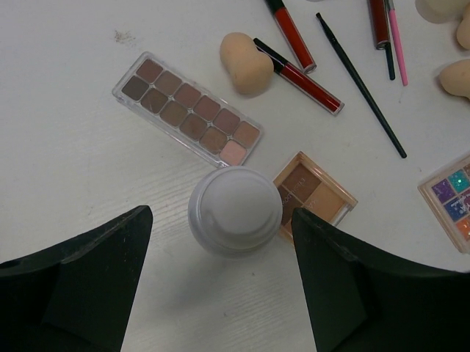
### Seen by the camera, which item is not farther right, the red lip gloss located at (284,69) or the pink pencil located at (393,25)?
the red lip gloss

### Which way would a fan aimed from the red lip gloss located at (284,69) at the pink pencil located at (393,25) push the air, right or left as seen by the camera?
right

